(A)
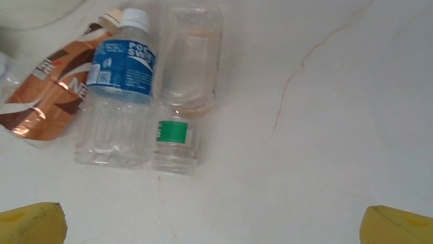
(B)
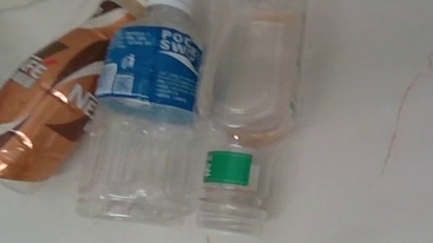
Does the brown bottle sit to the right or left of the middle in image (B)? Left.
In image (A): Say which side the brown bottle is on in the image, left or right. Left.
